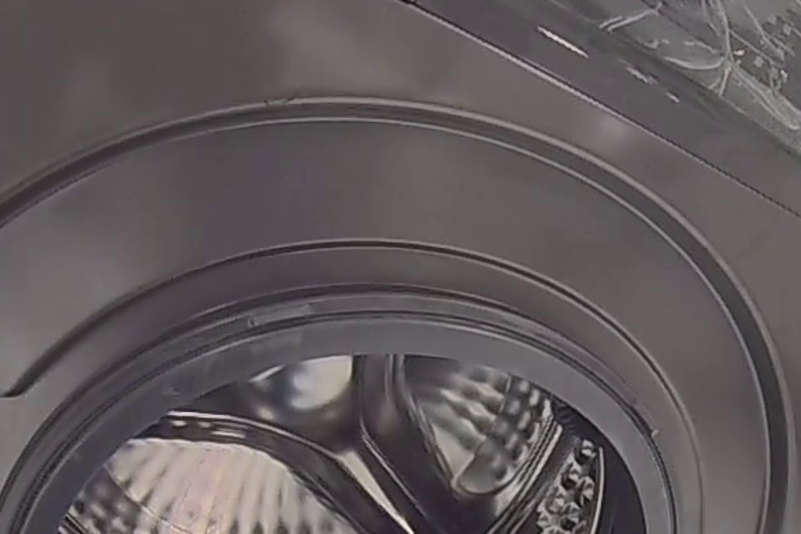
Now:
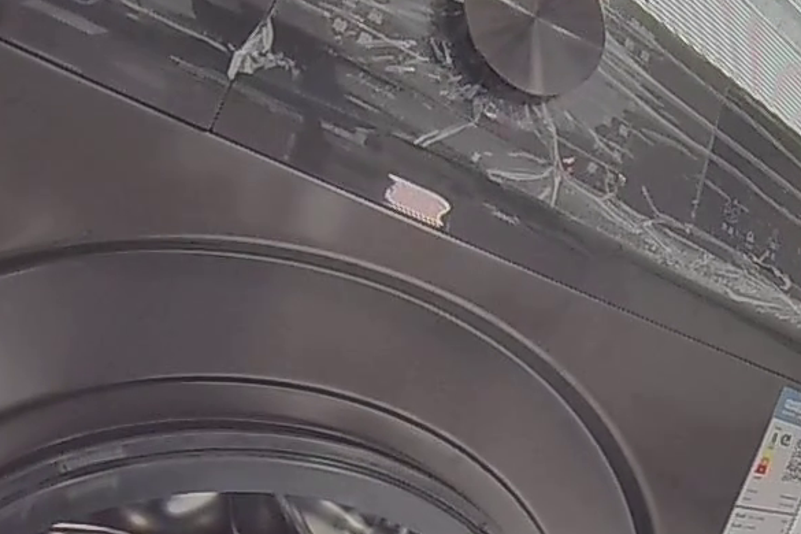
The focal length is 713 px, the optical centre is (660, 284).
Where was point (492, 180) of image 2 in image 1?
[668, 66]
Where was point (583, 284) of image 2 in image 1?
[742, 175]
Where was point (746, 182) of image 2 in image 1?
out of view
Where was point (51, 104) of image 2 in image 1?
out of view
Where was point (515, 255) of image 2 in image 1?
[683, 142]
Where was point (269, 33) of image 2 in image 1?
out of view
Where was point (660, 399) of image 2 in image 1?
out of view
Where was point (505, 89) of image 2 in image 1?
out of view
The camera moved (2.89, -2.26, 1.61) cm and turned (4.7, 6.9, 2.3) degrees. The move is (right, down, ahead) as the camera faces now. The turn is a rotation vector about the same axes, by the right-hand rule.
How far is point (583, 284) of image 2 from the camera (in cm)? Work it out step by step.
Match in image 1: (742, 175)
Lens distortion: small
With the camera's turn undone = (742, 175) rotated by (-4.7, -6.9, -2.3) degrees = (652, 233)
Parallax in x = 652 - 583 = 69 px
Pixels from centre = 652 - 660 = -8 px
Depth = (focal length × move right - pixels from centre × move ahead) / parallax = (713 × 2.89 - (-8) × 1.61) / 69 = (2060.57 - (-12.88)) / 69 = 2073.45 / 69 = 30.0 cm
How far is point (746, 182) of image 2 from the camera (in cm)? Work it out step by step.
Match in image 1: out of view, so can't triangulate
Depth by eye ≈ 34.0 cm
